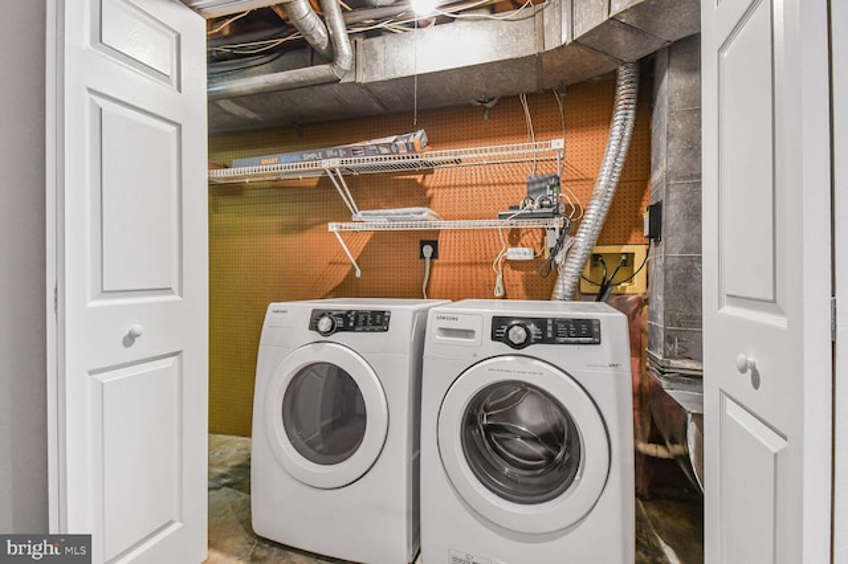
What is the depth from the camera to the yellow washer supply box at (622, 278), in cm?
201.2
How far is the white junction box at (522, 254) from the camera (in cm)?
206.2
